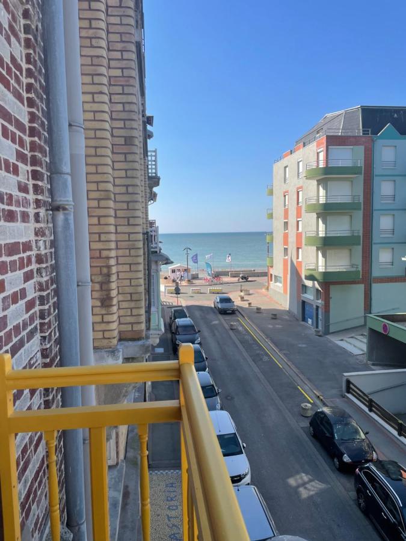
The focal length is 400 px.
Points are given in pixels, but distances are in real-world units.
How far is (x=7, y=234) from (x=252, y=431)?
534 inches

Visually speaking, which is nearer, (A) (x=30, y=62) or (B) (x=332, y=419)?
(A) (x=30, y=62)

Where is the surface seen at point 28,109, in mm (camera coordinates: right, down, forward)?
(-1287, -1191, 2936)

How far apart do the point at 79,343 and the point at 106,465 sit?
1619 millimetres

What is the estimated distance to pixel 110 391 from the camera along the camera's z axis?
5.30 m

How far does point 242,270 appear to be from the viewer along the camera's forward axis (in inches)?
2790

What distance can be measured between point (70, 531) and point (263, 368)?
18.3 metres

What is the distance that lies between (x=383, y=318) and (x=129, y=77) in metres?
18.4

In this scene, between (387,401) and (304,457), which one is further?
(387,401)

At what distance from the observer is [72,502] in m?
3.26

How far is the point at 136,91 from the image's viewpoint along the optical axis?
6.41m

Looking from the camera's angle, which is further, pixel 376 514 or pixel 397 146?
pixel 397 146

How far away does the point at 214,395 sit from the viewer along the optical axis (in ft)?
49.1

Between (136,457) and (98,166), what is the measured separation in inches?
373

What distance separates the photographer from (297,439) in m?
13.9

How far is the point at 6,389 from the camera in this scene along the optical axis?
203 centimetres

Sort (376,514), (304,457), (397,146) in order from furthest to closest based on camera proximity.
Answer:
(397,146) > (304,457) > (376,514)

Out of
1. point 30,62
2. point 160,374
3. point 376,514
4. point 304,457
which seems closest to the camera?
point 160,374

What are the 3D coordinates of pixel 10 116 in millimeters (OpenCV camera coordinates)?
(-1247, -999, 2578)

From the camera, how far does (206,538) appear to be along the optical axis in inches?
40.6

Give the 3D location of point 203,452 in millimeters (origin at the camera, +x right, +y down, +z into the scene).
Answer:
(0, 568, 1238)

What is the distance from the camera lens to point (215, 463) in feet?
3.84

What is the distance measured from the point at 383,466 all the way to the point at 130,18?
1164cm
